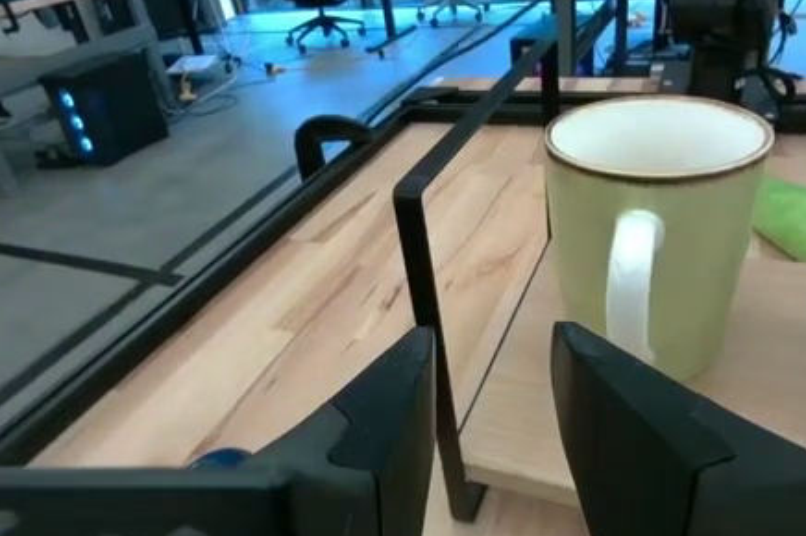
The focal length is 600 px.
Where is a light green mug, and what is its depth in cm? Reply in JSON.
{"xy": [657, 156], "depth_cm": 28.0}
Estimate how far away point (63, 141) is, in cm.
336.7
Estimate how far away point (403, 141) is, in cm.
73.6
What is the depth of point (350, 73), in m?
4.281
